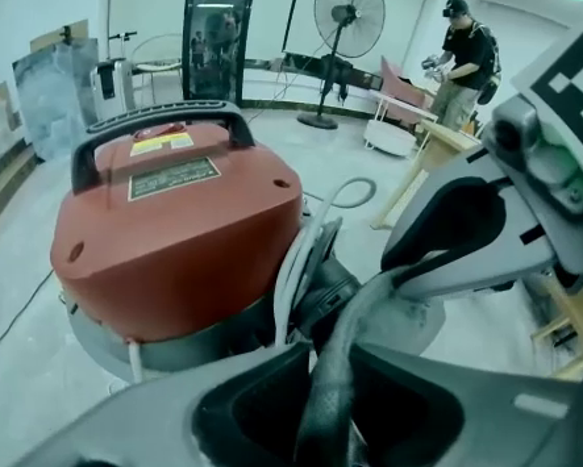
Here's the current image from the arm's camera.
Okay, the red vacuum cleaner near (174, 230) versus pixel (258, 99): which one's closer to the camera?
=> Closer: the red vacuum cleaner near (174, 230)
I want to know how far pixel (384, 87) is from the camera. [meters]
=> The depth is 2.00 m.
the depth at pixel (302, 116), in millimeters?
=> Maybe 1892 mm.
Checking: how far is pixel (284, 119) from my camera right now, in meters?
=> Roughly 1.84 m from the viewpoint.
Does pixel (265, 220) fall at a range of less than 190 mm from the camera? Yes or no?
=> yes
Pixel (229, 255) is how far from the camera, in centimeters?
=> It's 11 cm away.
